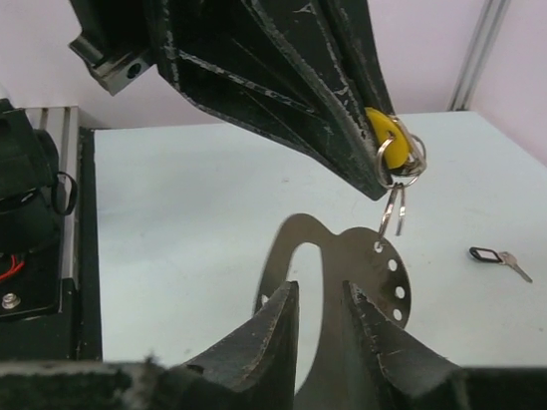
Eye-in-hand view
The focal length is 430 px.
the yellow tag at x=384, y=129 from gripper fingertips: 58 millimeters
